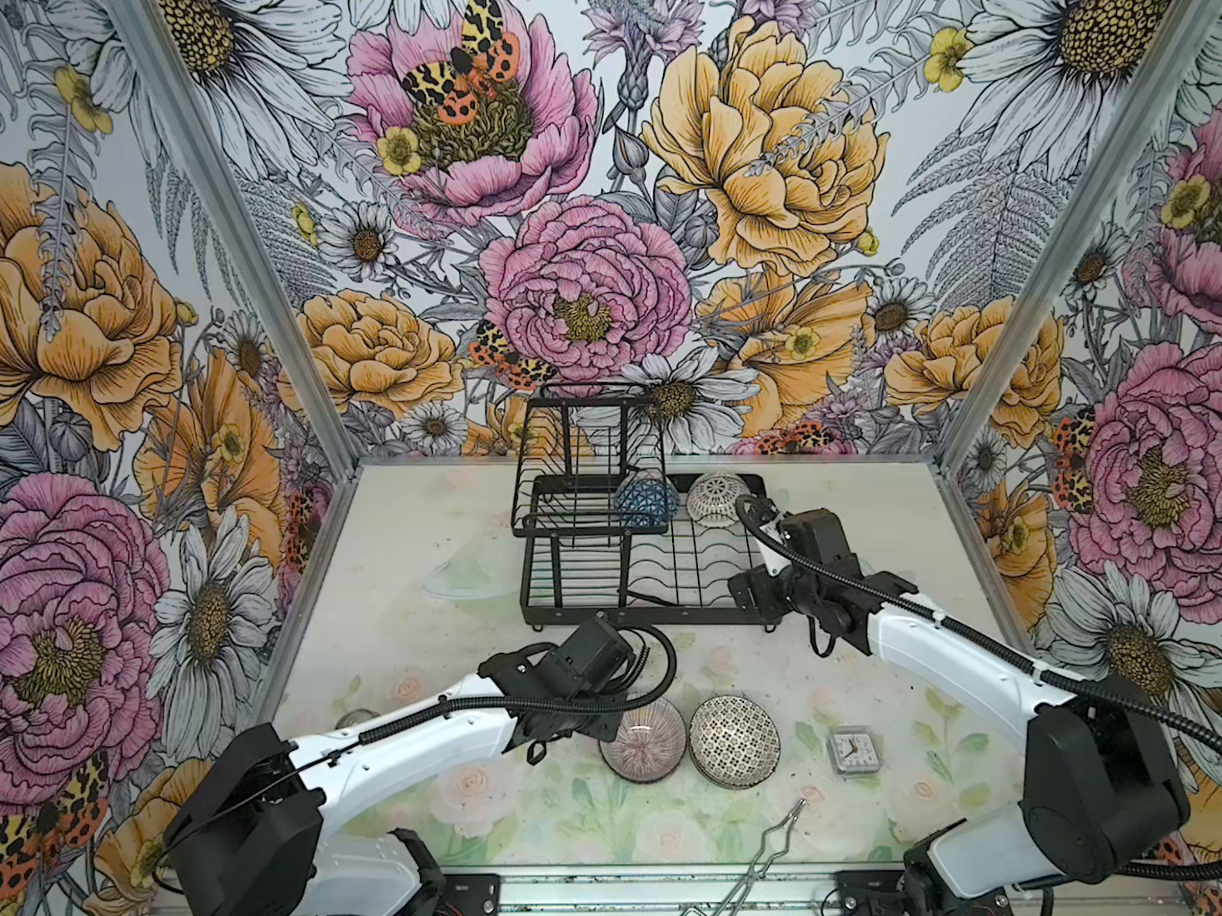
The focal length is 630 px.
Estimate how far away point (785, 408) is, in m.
1.192
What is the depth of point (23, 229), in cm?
59.8
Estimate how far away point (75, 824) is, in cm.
65.4
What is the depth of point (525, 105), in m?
0.814
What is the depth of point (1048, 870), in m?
0.510
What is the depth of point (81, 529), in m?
0.661
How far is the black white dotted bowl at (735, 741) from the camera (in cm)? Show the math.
Real size ≈ 12.0 cm
Opposite edges: (735, 693), (735, 789)
Apparent size = 789 − 693 = 96 px
Depth = focal length × real size / apparent size = 630 × 12.0 / 96 = 78.8 cm
